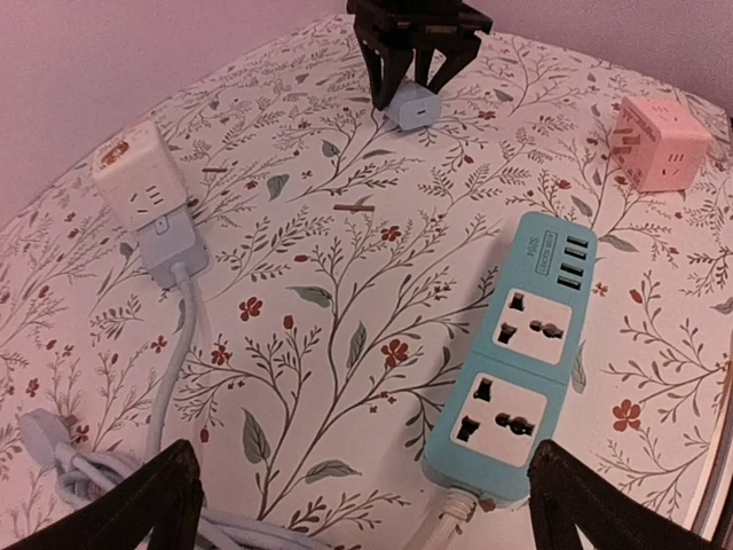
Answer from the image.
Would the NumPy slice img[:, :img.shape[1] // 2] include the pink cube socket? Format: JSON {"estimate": "no"}
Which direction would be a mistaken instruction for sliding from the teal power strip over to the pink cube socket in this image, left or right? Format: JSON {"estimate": "left"}
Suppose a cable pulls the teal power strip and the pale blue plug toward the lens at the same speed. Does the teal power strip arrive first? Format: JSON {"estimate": "yes"}
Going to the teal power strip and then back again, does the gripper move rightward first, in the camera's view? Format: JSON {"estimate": "yes"}
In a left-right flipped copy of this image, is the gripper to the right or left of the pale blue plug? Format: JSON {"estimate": "right"}
